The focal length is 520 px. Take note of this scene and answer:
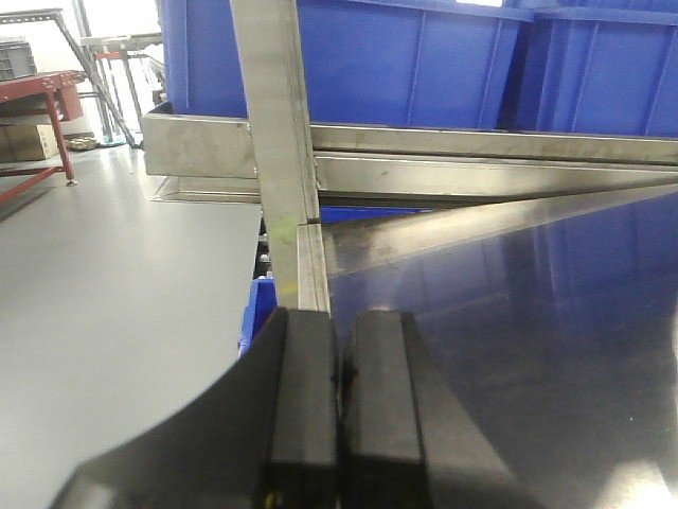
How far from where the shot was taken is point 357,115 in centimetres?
67.7

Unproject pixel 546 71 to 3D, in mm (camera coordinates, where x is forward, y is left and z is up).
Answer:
(651, -268, 196)

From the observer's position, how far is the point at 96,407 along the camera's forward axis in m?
1.406

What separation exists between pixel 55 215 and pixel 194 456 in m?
3.230

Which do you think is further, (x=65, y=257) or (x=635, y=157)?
(x=65, y=257)

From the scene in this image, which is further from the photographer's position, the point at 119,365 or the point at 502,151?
the point at 119,365

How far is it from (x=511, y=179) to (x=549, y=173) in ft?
0.149

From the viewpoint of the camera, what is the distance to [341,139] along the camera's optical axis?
60.1 cm

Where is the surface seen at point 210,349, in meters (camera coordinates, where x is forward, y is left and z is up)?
(1.621, 0.364, -0.366)

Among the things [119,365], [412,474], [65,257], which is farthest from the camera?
[65,257]

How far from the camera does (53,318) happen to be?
186.0cm

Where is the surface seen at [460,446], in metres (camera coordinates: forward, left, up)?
(0.073, -0.018, -0.030)

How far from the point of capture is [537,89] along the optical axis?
2.209ft

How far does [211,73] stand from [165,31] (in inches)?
2.99

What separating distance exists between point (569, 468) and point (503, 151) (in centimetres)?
44.0

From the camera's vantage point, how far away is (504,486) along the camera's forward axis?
0.216 ft

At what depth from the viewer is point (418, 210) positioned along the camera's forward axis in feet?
2.015

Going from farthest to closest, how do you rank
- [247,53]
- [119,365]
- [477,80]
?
[119,365]
[477,80]
[247,53]

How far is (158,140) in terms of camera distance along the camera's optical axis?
58.7 cm

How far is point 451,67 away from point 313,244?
0.314 meters

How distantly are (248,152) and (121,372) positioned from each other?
1188mm

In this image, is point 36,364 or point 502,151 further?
point 36,364

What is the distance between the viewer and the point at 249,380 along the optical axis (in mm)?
87
